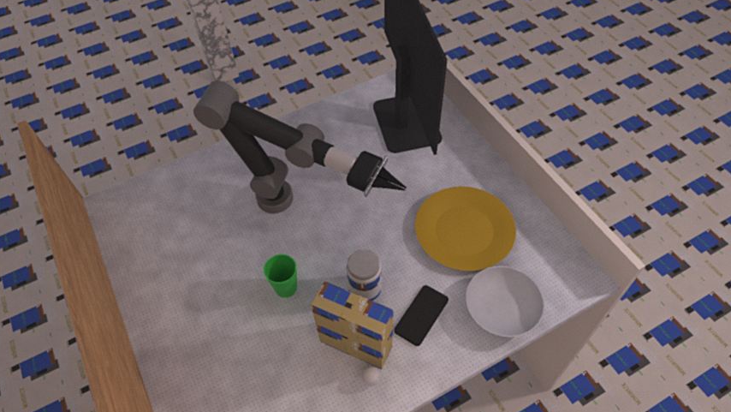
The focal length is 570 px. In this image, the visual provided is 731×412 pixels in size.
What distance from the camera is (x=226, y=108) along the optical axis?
1319mm

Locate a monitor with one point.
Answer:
(412, 78)

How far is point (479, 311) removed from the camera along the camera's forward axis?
139.3 centimetres

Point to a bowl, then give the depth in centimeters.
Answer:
(505, 301), 141.0 centimeters

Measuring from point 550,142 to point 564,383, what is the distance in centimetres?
117.1

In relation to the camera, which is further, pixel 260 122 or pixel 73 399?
pixel 73 399

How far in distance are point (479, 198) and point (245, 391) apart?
2.577 ft

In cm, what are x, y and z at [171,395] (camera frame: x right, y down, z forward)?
(-44.3, 43.3, 130.6)

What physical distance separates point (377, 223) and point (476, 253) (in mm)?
274

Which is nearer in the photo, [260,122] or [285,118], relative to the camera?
[260,122]

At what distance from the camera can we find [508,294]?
1.422 metres

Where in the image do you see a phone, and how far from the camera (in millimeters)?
(421,315), 1392 millimeters

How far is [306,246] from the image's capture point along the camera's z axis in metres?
1.523

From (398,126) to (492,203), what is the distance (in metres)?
0.385

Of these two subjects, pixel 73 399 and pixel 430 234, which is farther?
pixel 73 399

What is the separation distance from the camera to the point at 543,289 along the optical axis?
1.432 m

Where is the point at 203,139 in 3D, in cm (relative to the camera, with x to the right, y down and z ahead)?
(-80.5, -33.1, 284.2)

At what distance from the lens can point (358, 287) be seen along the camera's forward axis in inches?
53.38

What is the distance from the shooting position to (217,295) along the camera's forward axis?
1447 millimetres

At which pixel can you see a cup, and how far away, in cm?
[282,272], 144.5 cm

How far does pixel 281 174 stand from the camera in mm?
1513
